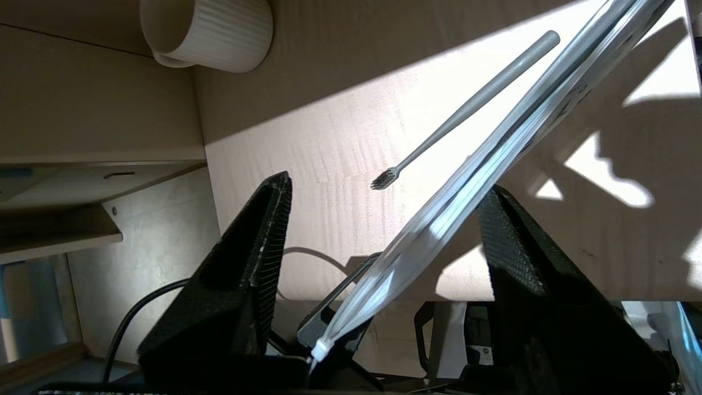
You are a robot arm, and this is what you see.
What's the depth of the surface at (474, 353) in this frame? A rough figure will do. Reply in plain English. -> Depth: 800 mm.
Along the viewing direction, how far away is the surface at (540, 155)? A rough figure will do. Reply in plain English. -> That's 253 mm.
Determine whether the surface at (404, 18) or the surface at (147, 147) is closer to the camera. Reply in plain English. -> Looks like the surface at (404, 18).
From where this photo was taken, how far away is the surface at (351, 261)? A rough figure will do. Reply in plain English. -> That's 371 mm.
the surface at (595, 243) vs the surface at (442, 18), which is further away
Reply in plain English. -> The surface at (442, 18) is more distant.
